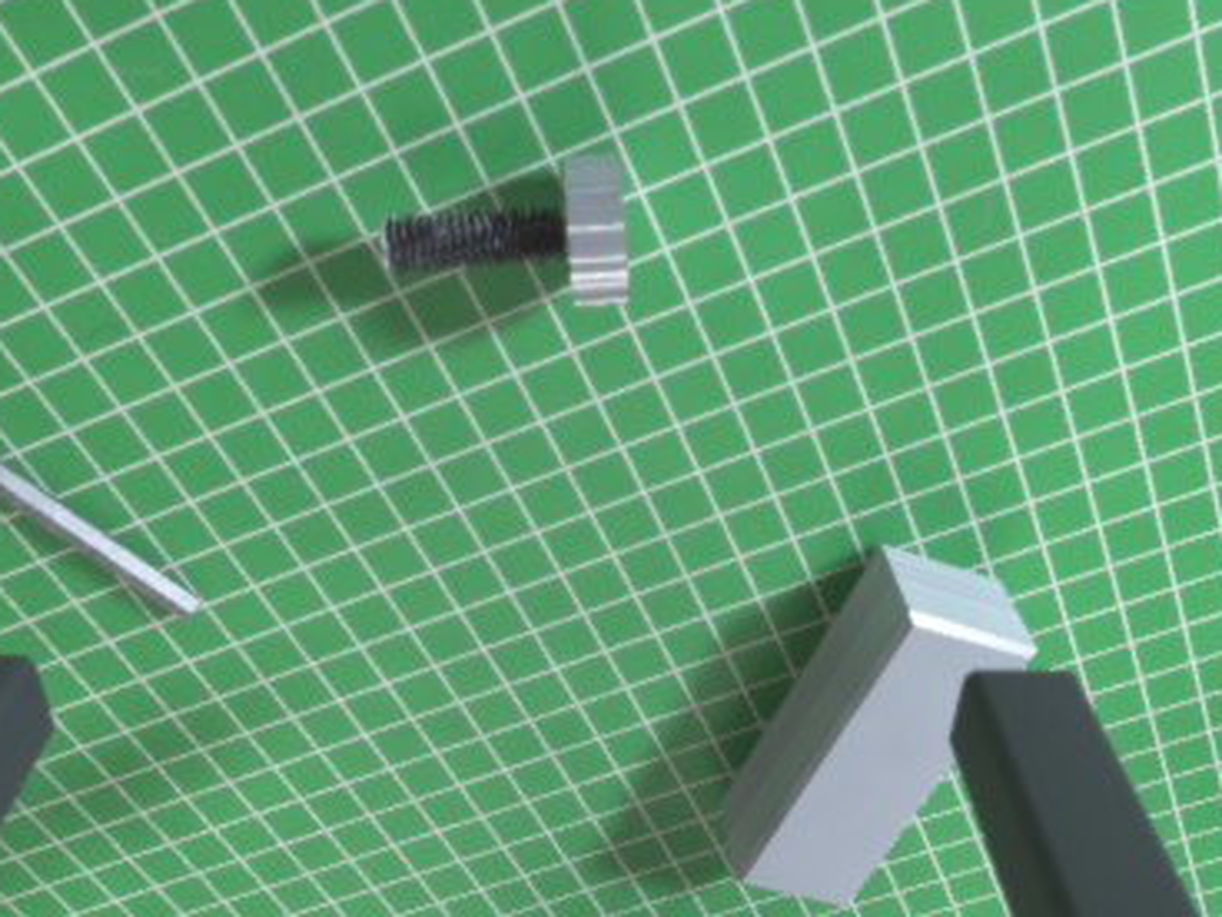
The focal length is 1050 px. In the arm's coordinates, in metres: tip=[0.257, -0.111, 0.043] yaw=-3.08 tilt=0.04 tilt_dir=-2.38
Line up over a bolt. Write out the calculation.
Bolt: at (529, 234)
Where the gripper would land: (522, 381)
Gap right in the image ≈ 0.002 m
Gap up in the image ≈ 0.035 m
Image right, in the arm's axes = (cos(yaw), sin(yaw)) = (cos(-3.08), sin(-3.08)) = (-0.998, -0.062)
Image up, in the arm's axes = (-sin(yaw), cos(yaw)) = (0.062, -0.998)
Move = gap right × image right + gap up × image up = 0.002 × (-0.998, -0.062) + 0.035 × (0.062, -0.998) = (0.000, -0.035) m
New position = tip + move = (0.257, -0.111) + (0.000, -0.035) = (0.257, -0.146) m
Distance to move = √(0.000² + (-0.035)²) = 0.035 m
Lined up to begin with (within 0.02 m)? 0.035 ≥ 0.02, so no
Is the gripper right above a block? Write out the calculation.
Block: at (868, 725)
Where the gripper would land: (522, 381)
Gap right in the image ≈ 0.066 m
Gap up in the image ≈ -0.065 m
Image right, in the arm's axes = (cos(yaw), sin(yaw)) = (cos(-3.08), sin(-3.08)) = (-0.998, -0.062)
Image up, in the arm's axes = (-sin(yaw), cos(yaw)) = (0.062, -0.998)
Move = gap right × image right + gap up × image up = 0.066 × (-0.998, -0.062) + (-0.065) × (0.062, -0.998) = (-0.070, 0.061) m
New position = tip + move = (0.257, -0.111) + (-0.070, 0.061) = (0.187, -0.050) m
Distance to move = √((-0.070)² + 0.061²) = 0.093 m
Lined up (within 0.02 m)? 0.093 ≥ 0.02, so no
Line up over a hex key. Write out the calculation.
Hex key: at (28, 503)
Where the gripper would land: (522, 381)
Gap right in the image ≈ -0.093 m
Gap up in the image ≈ -0.023 m
Image right, in the arm's axes = (cos(yaw), sin(yaw)) = (cos(-3.08), sin(-3.08)) = (-0.998, -0.062)
Image up, in the arm's axes = (-sin(yaw), cos(yaw)) = (0.062, -0.998)
Move = gap right × image right + gap up × image up = -0.093 × (-0.998, -0.062) + (-0.023) × (0.062, -0.998) = (0.091, 0.029) m
New position = tip + move = (0.257, -0.111) + (0.091, 0.029) = (0.348, -0.082) m
Distance to move = √(0.091² + 0.029²) = 0.096 m
Lined up to begin with (within 0.02 m)? 0.096 ≥ 0.02, so no
